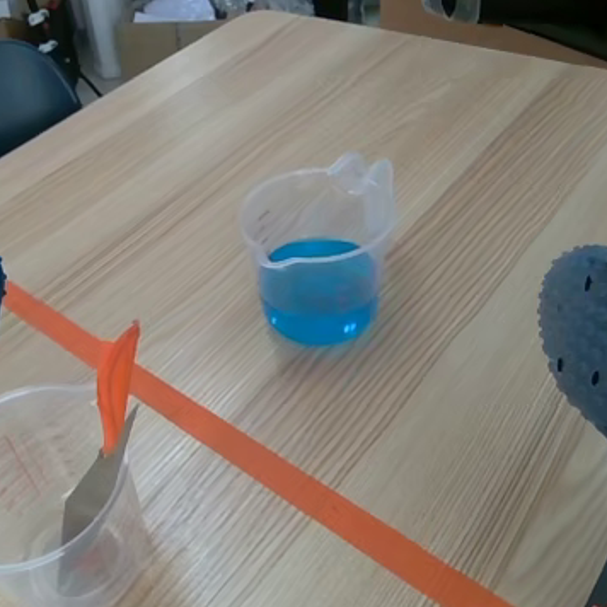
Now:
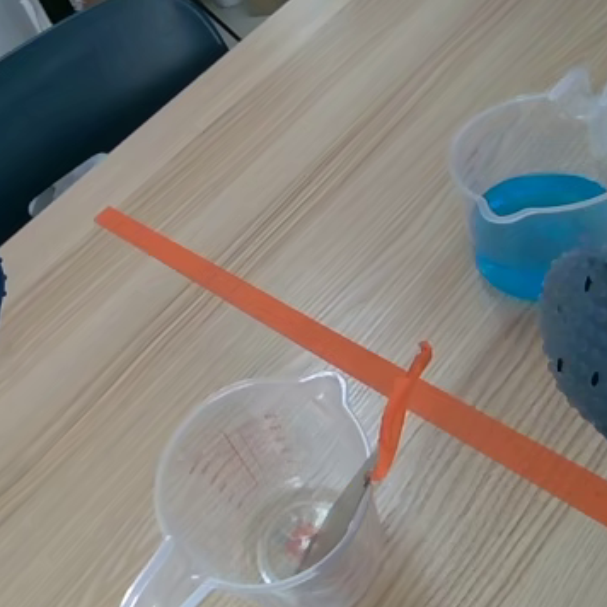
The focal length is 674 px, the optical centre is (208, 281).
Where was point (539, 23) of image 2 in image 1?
[347, 120]
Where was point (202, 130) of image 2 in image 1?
[44, 176]
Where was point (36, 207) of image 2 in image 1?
out of view
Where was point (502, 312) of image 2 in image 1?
[281, 354]
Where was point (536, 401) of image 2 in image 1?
[297, 430]
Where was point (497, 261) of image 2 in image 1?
[276, 307]
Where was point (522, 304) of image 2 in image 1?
[299, 347]
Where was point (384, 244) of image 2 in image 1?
[191, 290]
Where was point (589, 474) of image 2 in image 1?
[330, 491]
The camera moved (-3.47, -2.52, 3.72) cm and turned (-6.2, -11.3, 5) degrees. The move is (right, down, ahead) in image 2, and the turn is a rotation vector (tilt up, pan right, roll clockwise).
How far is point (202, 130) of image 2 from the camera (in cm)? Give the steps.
In image 1: (44, 176)
Lens distortion: small
Without the rotation = (44, 176) rotated by (6.2, 11.3, -5) degrees = (166, 113)
Parallax in x = 166 - 202 = -36 px
Pixels from centre = 166 - 208 = -42 px
Depth = (focal length * move right - pixels from centre * move ahead) / parallax = (674 * (-3.47) - (-42) * 3.72) / (-36) = (-2338.78 - (-156.24)) / (-36) = -2182.54 / (-36) = 60.6 cm
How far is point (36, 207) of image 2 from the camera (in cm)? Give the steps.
In image 1: out of view, so can't triangulate
Estimated depth ~ 72.3 cm
